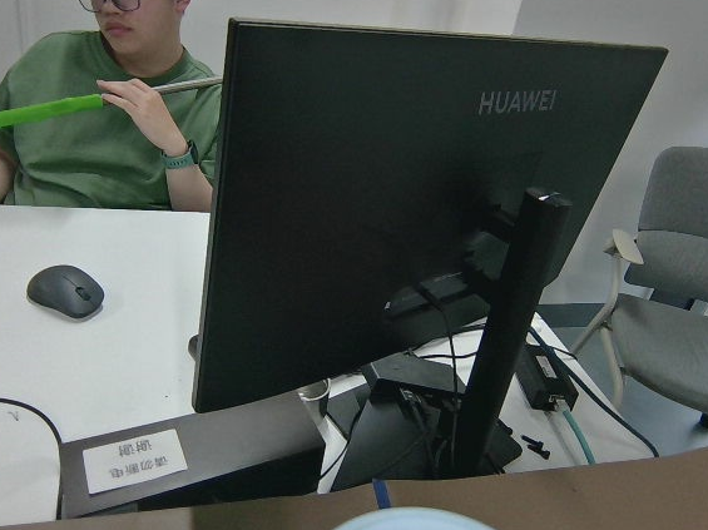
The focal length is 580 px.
* **front-most of pixel (397, 382), pixel (31, 239):** pixel (397, 382)
* **pixel (241, 267) z-depth:** 41.4 centimeters
* **lens-to-pixel (365, 501) distance:** 47.0 centimeters
* **Euclidean pixel (397, 382)–pixel (365, 501):** 20.3 centimeters
* **depth at pixel (164, 33):** 109.3 centimeters
* **d(pixel (530, 244), pixel (164, 33)):** 89.6 centimeters
